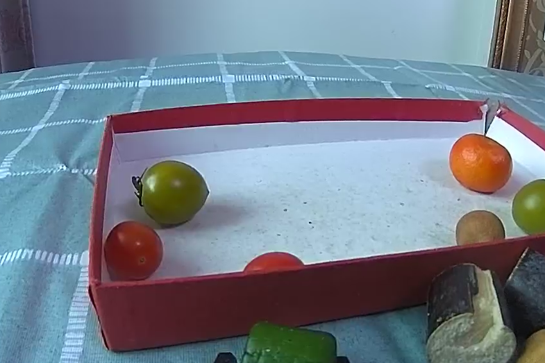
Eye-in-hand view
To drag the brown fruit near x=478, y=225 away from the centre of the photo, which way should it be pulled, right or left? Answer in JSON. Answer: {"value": "right"}
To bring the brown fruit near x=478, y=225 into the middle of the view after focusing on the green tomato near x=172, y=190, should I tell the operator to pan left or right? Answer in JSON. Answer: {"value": "right"}
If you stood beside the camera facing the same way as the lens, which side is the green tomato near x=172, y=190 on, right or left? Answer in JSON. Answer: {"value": "left"}
